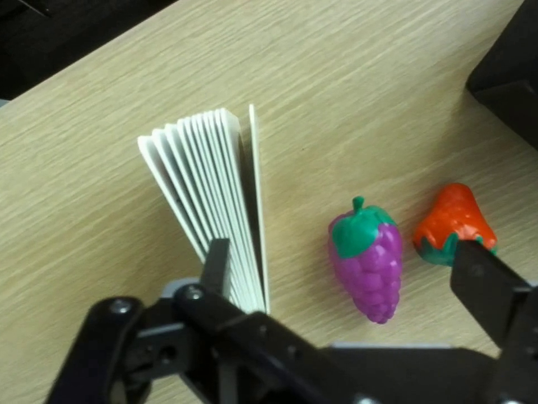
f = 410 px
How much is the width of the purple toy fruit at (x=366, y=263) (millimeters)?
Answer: Width-wise, the purple toy fruit at (x=366, y=263) comes in at 39 millimeters.
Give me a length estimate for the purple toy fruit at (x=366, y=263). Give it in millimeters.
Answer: At its longest, the purple toy fruit at (x=366, y=263) measures roughly 69 millimeters.
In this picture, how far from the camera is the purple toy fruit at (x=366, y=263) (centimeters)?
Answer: The purple toy fruit at (x=366, y=263) is at a depth of 22.8 centimeters.
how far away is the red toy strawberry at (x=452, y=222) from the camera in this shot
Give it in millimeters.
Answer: The red toy strawberry at (x=452, y=222) sits 235 millimeters from the camera.
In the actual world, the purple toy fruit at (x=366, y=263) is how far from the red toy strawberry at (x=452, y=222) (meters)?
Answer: Between the purple toy fruit at (x=366, y=263) and the red toy strawberry at (x=452, y=222), the distance is 0.056 meters.
